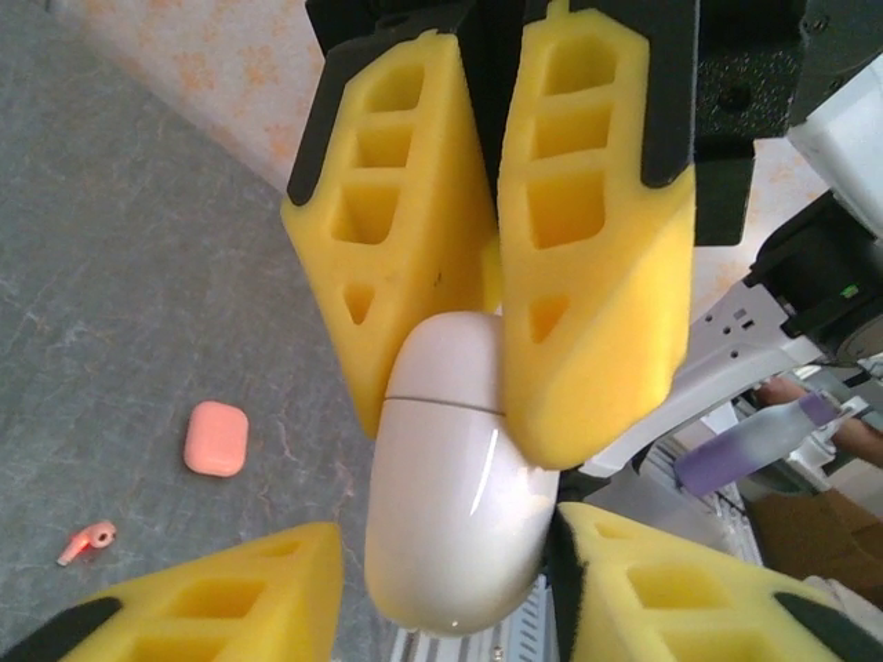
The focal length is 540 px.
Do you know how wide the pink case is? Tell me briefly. Around 1.7 inches, I'd say.
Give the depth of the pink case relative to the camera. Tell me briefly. Depth: 16.2 inches.
